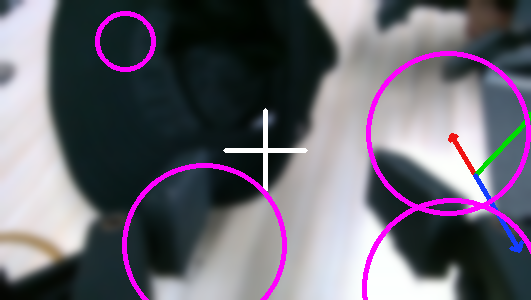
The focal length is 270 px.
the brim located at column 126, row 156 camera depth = 214 mm
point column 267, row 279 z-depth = 189 mm
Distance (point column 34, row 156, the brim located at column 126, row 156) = 111 mm
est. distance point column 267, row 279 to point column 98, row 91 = 213 mm
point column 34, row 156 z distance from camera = 250 mm
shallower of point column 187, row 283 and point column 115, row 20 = point column 187, row 283
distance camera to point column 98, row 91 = 240 mm
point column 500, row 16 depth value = 212 mm
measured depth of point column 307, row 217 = 211 mm
